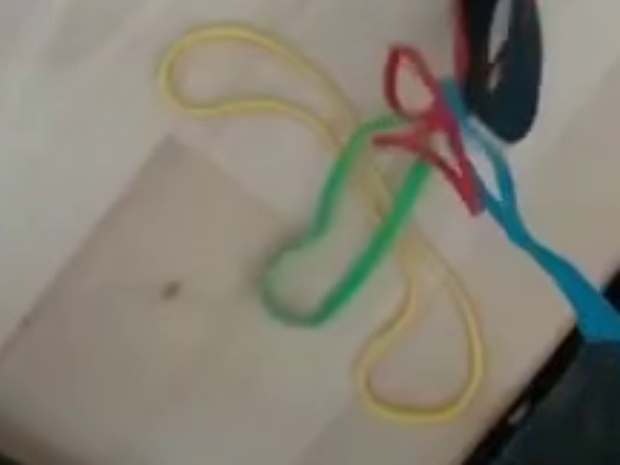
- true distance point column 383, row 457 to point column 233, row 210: 9.7 cm
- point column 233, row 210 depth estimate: 28.8 cm
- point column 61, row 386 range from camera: 29.8 cm
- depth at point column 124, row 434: 30.4 cm
